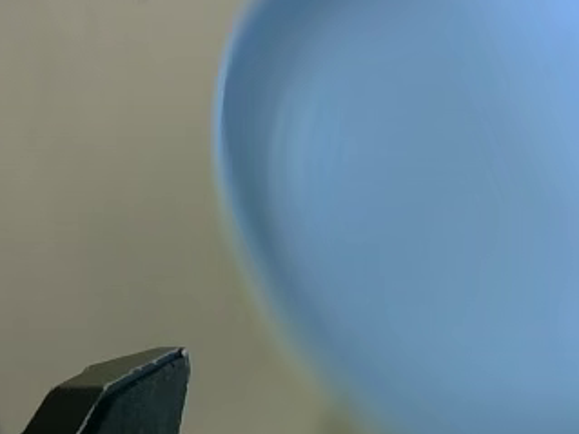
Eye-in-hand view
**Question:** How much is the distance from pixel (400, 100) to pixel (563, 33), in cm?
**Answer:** They're about 6.3cm apart.

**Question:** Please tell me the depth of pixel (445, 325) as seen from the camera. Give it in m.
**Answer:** It's roughly 0.191m from the lens.

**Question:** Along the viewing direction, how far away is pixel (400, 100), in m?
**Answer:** Depth: 0.220m.

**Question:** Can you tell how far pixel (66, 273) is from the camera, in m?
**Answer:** Pixel (66, 273) sits about 0.192m away.

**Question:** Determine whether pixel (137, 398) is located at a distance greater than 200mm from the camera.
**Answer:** No

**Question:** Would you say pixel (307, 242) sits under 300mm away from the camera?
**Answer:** Yes

